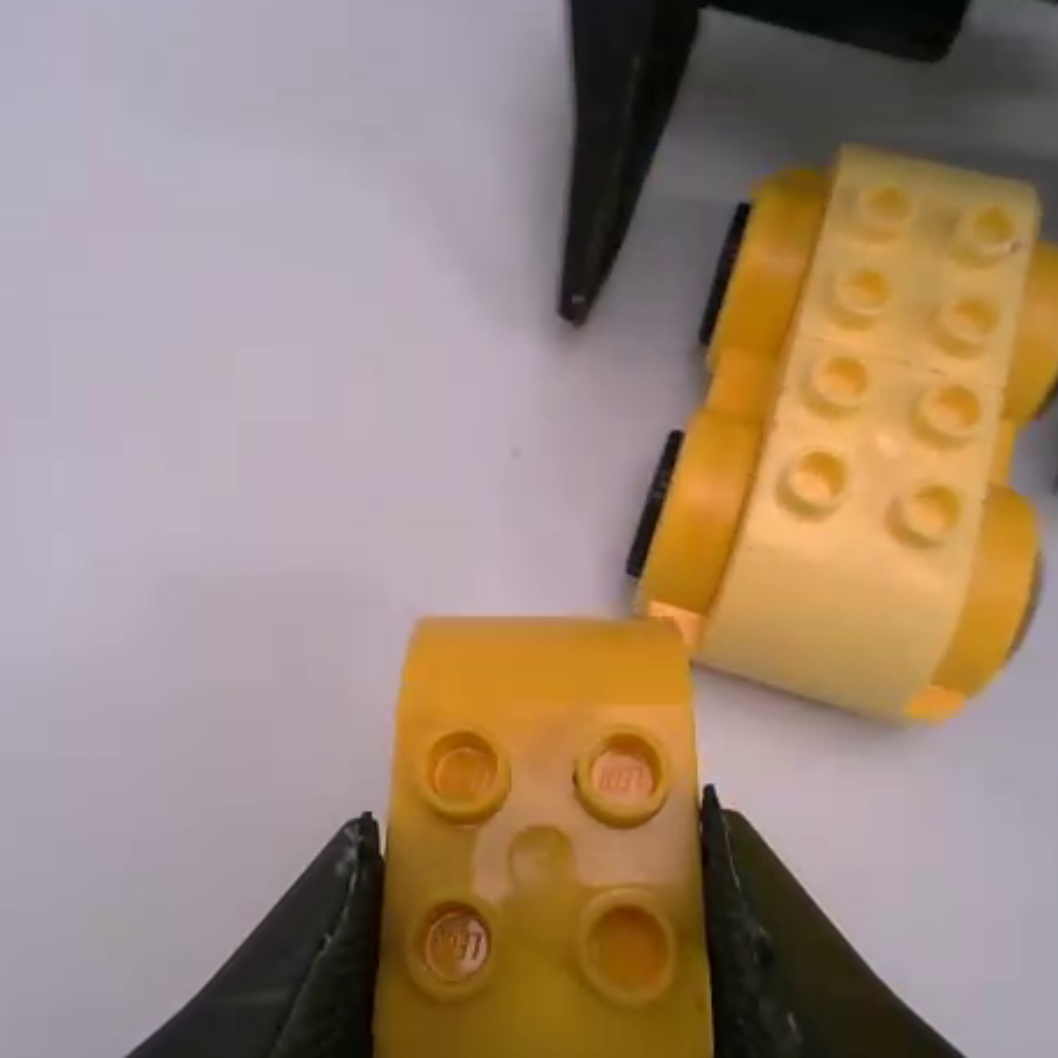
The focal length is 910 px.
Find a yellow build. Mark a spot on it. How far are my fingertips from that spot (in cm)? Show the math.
Where the fingertips would meet: pixel (522, 870), depth ≈ 9.5 cm
Yellow build: pixel (847, 554), depth ≈ 13.0 cm
Forward = object depth - fingertip depth = 13.0 - 9.5 = 3.5 cm
Right of the fingertips ≈ 4.7 cm
Down from the fingertips ≈ -3.3 cm
Distance = √(forward² + right² + down²) = √(3.5² + 4.7² + (-3.3)²) = 6.7 cm
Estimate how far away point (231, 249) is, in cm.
19.5
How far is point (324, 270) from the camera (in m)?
0.19
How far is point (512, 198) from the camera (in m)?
0.20
